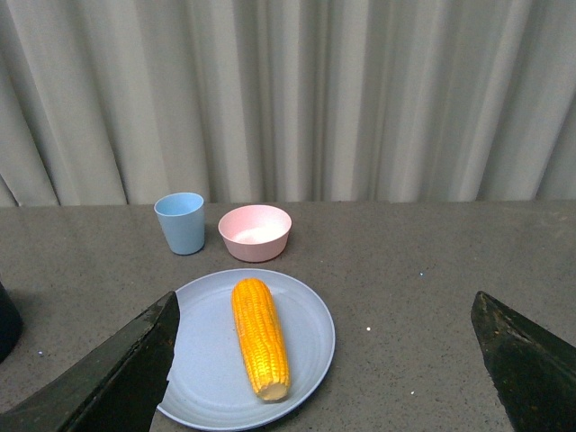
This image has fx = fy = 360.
Which way and how far, horizontally and vertically, to line the fingers up with the corn? I need it in centimeters. 4.1cm to the left and 22.5cm down
To line the hand up with the plate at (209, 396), how far left or right, and how far up or down? I need it in centimeters. 9.0cm to the left and 27.0cm down
Say the depth of the corn. I need it in centimeters. 38.6cm
Find the depth of the plate. I need it in centimeters. 36.6cm
